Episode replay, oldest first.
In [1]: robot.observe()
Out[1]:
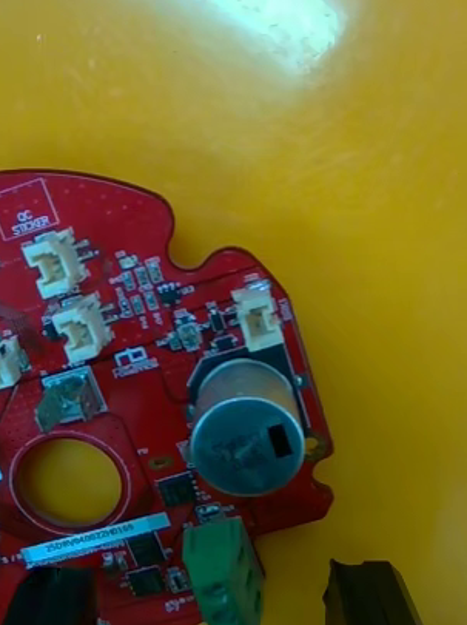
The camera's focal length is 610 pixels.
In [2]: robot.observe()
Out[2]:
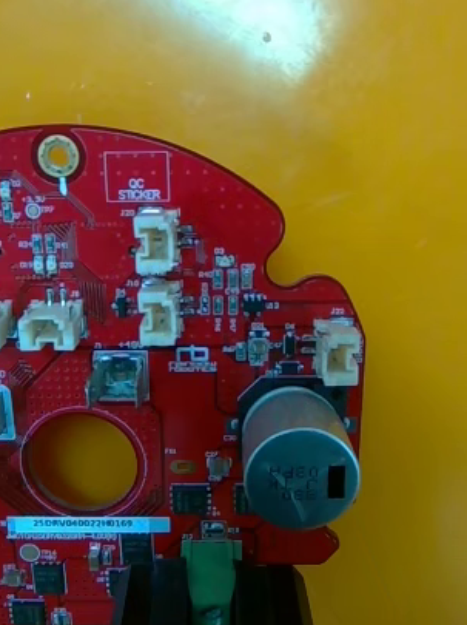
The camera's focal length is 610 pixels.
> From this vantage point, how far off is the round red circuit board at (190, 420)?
~3.9 inches
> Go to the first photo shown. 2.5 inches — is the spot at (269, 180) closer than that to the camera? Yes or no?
no
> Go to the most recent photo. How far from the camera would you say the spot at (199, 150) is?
~4.1 inches
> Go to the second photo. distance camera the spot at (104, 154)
~3.4 inches
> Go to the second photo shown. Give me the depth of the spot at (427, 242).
~4.2 inches
